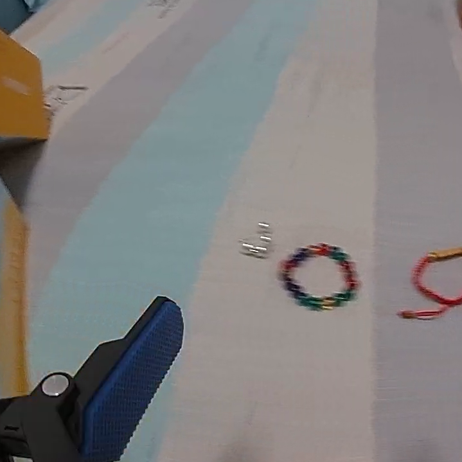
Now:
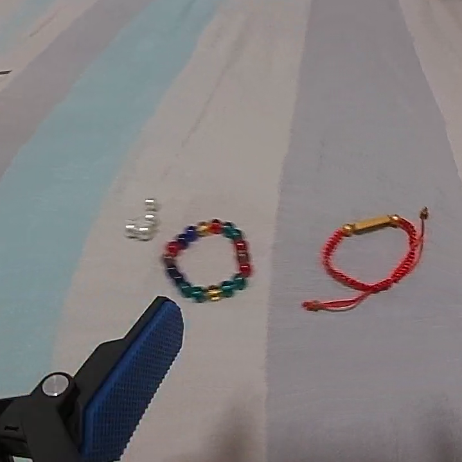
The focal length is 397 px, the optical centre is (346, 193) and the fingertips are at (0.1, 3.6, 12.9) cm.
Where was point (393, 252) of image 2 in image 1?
out of view
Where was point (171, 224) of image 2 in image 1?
[284, 245]
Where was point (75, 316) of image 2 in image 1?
[200, 321]
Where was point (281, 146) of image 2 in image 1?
[371, 186]
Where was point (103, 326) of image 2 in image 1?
[230, 330]
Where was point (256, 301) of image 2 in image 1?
[362, 310]
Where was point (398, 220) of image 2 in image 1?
out of view
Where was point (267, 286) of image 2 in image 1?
[371, 299]
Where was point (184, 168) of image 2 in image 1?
[288, 198]
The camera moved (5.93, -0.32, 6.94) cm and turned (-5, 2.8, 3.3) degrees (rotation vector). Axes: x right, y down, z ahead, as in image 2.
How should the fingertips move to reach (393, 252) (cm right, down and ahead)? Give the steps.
Same point in image 1: out of view, so can't triangulate
Depth by eye ≈ 27.2 cm
Right of the camera = (x - centre x) × depth / focal length = (393 - 346) × 27.2 / 397 = 3.2 cm
Down from the camera = (y - centre y) × depth / focal length = (252 - 193) × 27.2 / 397 = 4.0 cm
From the fingertips = (right, down, depth) - fingertips = (3.2, 4.0, 27.2) - (0.1, 3.6, 12.9) = (3.1, 0.4, 14.3) cm
Between the fingers? no
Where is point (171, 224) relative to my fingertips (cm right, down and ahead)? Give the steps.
Same point in image 1: (284, 245)
Lens distortion: too large to triangulate
Depth by eye ≈ 27.3 cm
Right of the camera ≈ -12.9 cm
Down from the camera ≈ 2.3 cm
From the fingertips = (right, down, depth) - fingertips = (-12.9, 2.3, 27.3) - (0.1, 3.6, 12.9) = (-13.0, -1.3, 14.4) cm
Between the fingers? no
